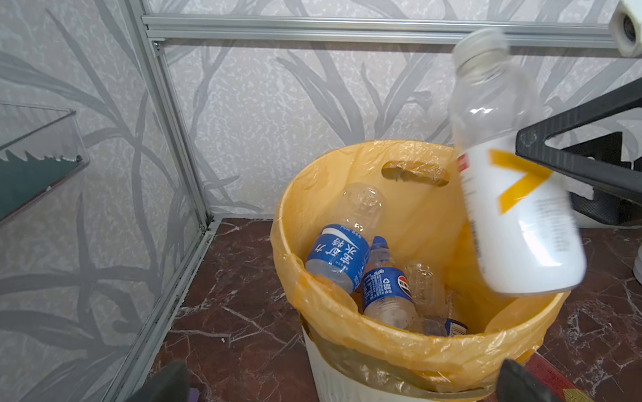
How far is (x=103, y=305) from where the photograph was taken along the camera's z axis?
0.518 meters

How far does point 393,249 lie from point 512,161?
0.294 m

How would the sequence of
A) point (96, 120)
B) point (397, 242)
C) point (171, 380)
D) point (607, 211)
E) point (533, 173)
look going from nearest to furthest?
point (171, 380) → point (533, 173) → point (607, 211) → point (397, 242) → point (96, 120)

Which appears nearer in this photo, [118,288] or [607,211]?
[607,211]

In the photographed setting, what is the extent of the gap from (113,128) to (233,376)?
1.367 ft

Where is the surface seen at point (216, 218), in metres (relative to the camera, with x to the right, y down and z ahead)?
(-0.256, 0.041, 0.792)

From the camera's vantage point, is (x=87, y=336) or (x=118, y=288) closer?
(x=87, y=336)

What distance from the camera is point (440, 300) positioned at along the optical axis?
0.379 metres

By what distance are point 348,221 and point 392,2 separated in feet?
1.170

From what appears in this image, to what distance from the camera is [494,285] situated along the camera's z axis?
0.663ft

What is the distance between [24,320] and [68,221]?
0.401ft

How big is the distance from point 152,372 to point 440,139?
64.4cm

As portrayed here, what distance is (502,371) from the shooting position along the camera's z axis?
0.087 metres

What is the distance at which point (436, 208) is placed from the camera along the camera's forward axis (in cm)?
42.0

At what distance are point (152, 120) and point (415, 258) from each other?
1.779 feet

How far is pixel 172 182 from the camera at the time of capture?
69.1 centimetres

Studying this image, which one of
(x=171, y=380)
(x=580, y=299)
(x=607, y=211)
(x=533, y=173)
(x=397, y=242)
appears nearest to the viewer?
(x=171, y=380)

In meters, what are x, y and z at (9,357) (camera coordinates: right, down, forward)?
(-0.363, 0.170, 0.387)

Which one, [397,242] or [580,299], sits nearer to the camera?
[397,242]

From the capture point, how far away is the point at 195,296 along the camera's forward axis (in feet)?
1.955

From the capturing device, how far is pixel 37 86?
1.351 ft

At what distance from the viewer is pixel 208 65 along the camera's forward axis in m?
0.600

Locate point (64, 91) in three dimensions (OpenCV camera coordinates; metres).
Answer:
(-0.346, -0.138, 0.446)
